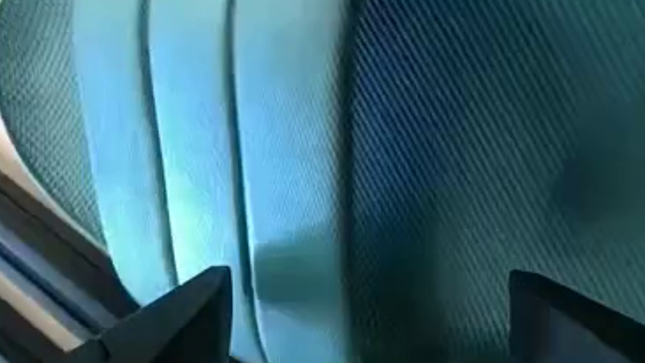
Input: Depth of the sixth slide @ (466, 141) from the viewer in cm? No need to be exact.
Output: The camera depth at the sixth slide @ (466, 141) is 11 cm.
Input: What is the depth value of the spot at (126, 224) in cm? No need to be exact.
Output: The range from the camera to the spot at (126, 224) is 14 cm.
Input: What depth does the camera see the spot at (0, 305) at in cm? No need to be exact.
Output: The estimated depth of the spot at (0, 305) from the camera is 23 cm.
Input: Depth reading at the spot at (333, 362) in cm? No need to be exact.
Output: As far as I can tell, the spot at (333, 362) is 12 cm from the camera.
